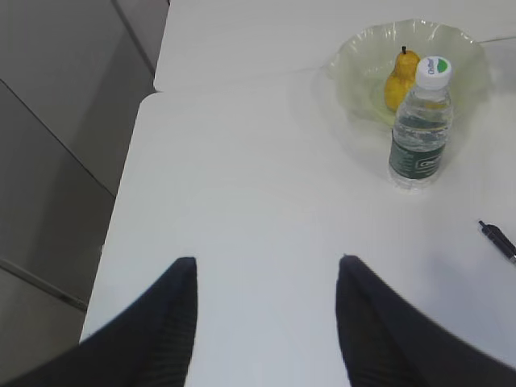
**Question:** Are my fingertips within 90 cm of the pen? Return a boolean.
**Answer:** true

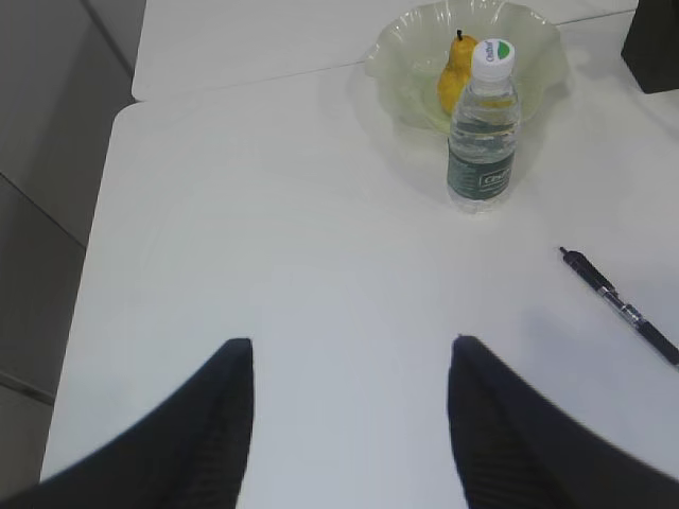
**Question:** Are my fingertips within 100 cm of the pen? Return a boolean.
**Answer:** true

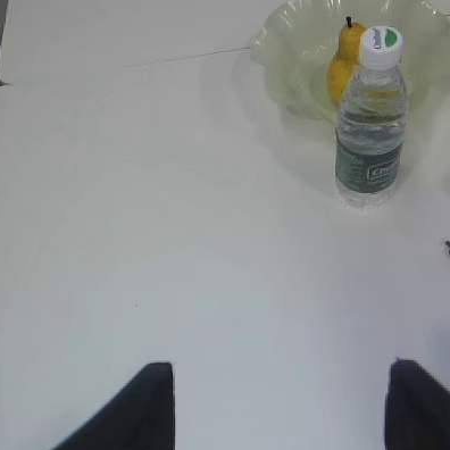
**Question:** Are my fingertips within 60 cm of the bottle? Return a boolean.
**Answer:** true

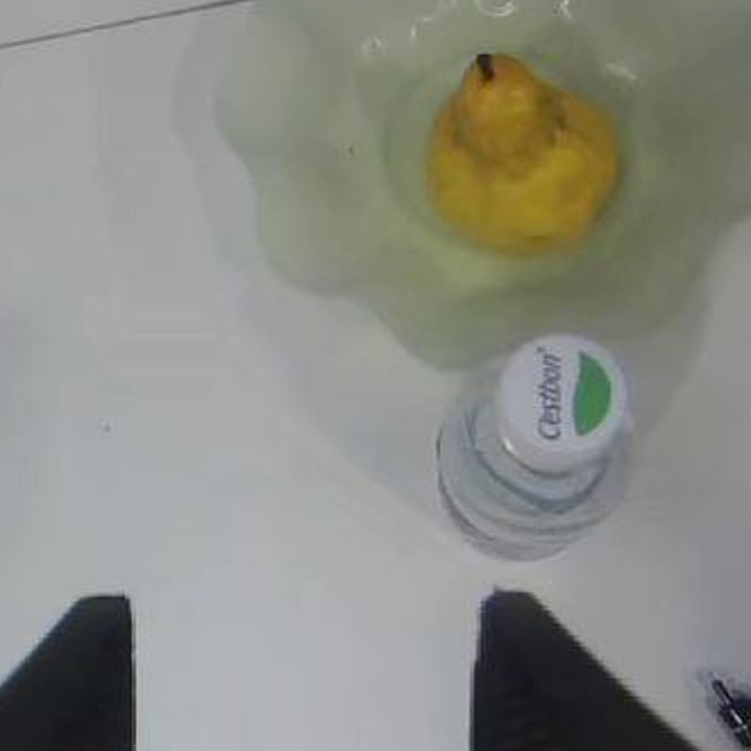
**Question:** Are my fingertips within 7 cm of the bottle at <534, 445>? Return a boolean.
**Answer:** false

